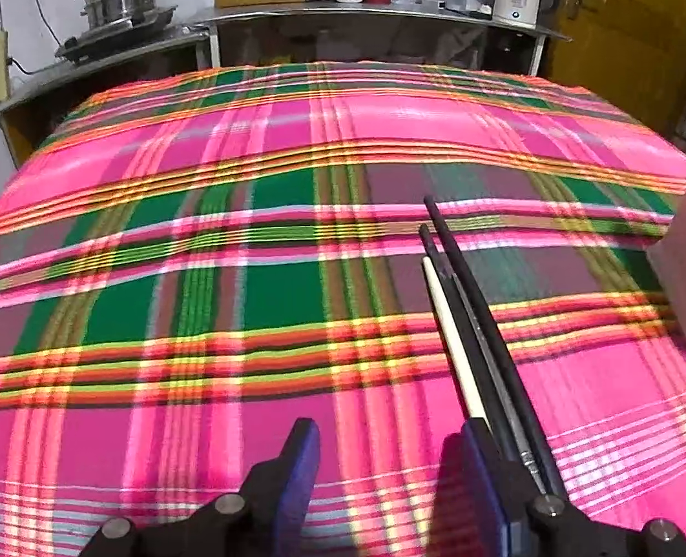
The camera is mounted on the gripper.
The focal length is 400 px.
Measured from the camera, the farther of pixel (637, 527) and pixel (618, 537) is pixel (637, 527).
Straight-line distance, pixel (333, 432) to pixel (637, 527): 4.5in.
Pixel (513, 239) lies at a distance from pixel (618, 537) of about 6.3in.
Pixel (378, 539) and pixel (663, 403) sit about 5.1in from each other.
